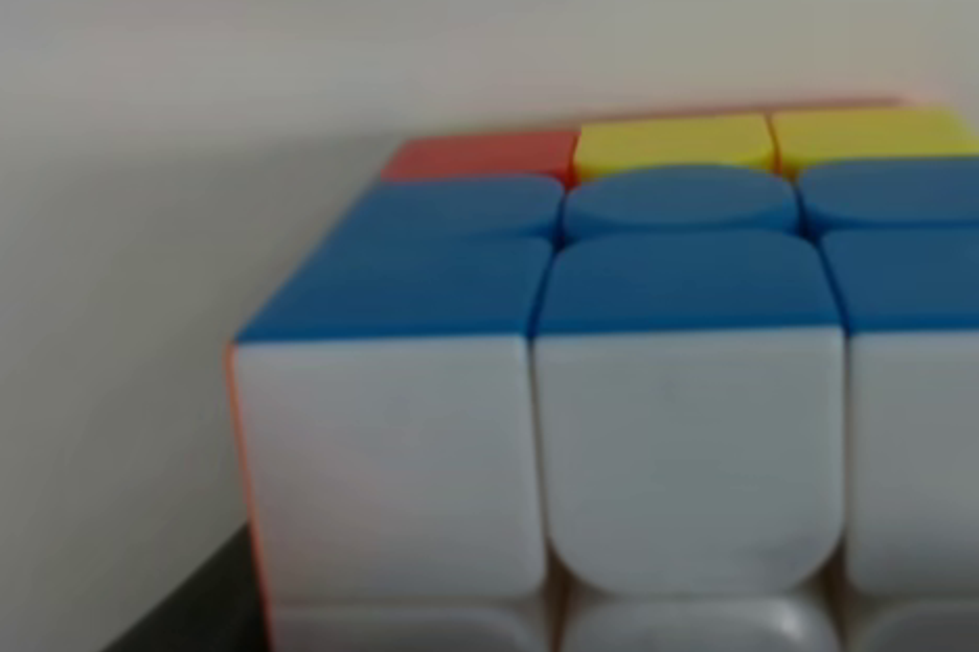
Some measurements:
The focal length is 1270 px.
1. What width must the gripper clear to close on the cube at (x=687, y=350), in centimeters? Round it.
I'd estimate 2 centimeters.
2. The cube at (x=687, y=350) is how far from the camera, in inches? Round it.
Somewhere near 3 inches.
